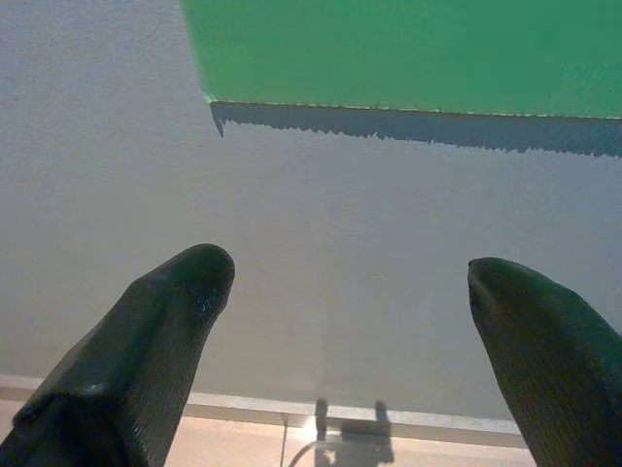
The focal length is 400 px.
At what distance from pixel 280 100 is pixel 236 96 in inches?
0.89

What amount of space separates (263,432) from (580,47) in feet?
2.532

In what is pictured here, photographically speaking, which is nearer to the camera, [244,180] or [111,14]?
[111,14]

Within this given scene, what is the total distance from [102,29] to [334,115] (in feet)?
0.388

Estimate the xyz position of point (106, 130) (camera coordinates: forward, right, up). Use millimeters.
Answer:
(230, -121, 60)

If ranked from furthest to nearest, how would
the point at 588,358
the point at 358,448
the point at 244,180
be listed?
1. the point at 358,448
2. the point at 244,180
3. the point at 588,358

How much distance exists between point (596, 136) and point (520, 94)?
5.3cm

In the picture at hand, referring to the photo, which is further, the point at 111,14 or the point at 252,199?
the point at 252,199

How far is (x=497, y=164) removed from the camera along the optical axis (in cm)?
22.3

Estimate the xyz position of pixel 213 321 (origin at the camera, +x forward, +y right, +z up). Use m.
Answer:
(0.089, -0.022, -0.020)

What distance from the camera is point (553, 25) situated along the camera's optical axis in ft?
0.527

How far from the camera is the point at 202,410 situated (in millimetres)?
658

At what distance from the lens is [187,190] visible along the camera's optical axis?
0.261 meters

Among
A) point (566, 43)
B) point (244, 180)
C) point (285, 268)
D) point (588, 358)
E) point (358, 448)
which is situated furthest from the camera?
point (358, 448)

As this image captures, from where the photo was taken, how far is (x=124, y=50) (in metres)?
0.192

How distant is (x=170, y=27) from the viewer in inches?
7.08

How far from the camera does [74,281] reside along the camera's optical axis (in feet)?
1.207

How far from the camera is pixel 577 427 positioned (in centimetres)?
6.2

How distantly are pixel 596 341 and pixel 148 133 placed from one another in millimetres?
230

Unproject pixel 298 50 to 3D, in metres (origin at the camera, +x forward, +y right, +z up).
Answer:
(0.179, -0.006, 0.083)

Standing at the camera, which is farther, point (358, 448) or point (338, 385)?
point (358, 448)

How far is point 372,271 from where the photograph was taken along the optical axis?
315 millimetres

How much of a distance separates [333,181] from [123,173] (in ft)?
0.446
